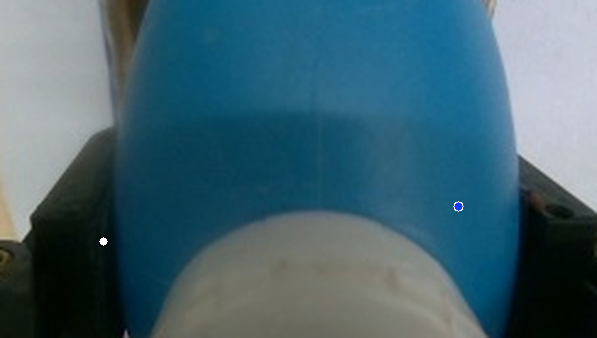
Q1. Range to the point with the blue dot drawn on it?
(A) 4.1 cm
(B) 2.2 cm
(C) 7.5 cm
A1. C

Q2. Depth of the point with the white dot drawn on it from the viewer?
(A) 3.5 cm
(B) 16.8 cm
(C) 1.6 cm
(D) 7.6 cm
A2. D

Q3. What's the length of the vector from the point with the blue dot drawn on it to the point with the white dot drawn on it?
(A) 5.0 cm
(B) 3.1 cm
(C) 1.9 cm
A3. A

